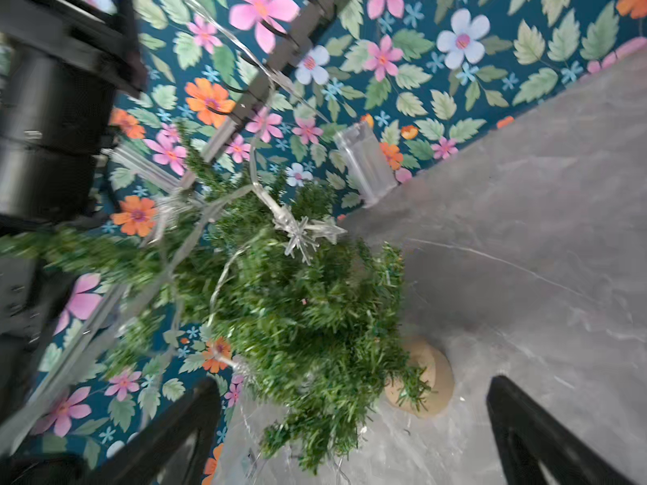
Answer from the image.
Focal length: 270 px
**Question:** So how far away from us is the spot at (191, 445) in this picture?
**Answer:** About 3.6 inches.

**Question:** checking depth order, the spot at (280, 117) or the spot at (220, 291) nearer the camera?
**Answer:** The spot at (220, 291).

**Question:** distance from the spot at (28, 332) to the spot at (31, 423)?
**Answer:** About 23.6 inches.

